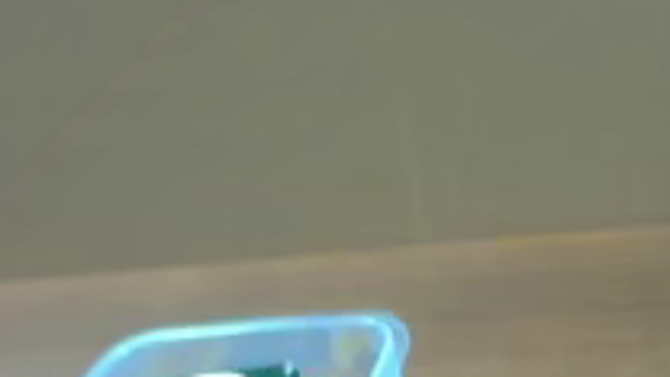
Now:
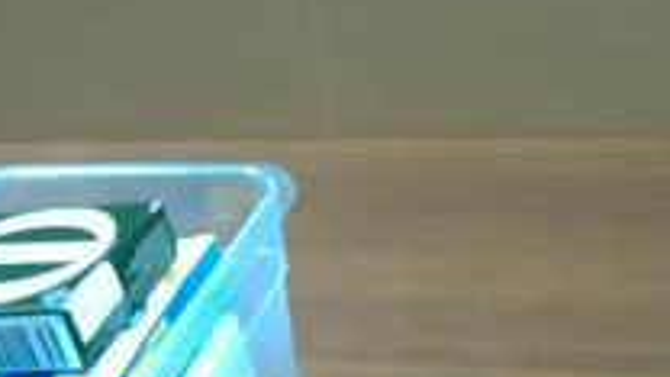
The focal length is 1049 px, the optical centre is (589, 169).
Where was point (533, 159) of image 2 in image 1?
[619, 251]
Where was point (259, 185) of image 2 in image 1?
[377, 334]
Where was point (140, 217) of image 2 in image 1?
out of view
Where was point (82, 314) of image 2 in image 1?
out of view
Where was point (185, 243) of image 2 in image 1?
out of view
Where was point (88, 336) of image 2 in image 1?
out of view
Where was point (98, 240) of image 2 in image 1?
out of view
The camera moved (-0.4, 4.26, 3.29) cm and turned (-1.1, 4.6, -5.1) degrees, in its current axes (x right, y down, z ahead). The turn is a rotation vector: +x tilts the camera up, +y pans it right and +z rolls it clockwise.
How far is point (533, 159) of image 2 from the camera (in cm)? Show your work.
Same point in image 1: (619, 251)
Lens distortion: small
Without the rotation = (619, 251) rotated by (1.1, -4.6, 5.1) degrees = (528, 229)
Disparity in y = 229 - 159 = 70 px
Pixels from centre = 229 - 169 = 60 px
Depth = (focal length * move down - pixels from centre * move ahead) / disparity = (1049 * 4.26 - 60 * 3.29) / 70 = (4468.74 - 197.4) / 70 = 4271.34 / 70 = 61.0 cm
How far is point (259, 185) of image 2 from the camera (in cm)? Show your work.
Same point in image 1: (377, 334)
Lens distortion: small
Without the rotation = (377, 334) rotated by (1.1, -4.6, 5.1) degrees = (275, 293)
Disparity in y = 293 - 185 = 108 px
Pixels from centre = 293 - 169 = 124 px
Depth = (focal length * move down - pixels from centre * move ahead) / disparity = (1049 * 4.26 - 124 * 3.29) / 108 = (4468.74 - 407.96) / 108 = 4060.78 / 108 = 37.6 cm
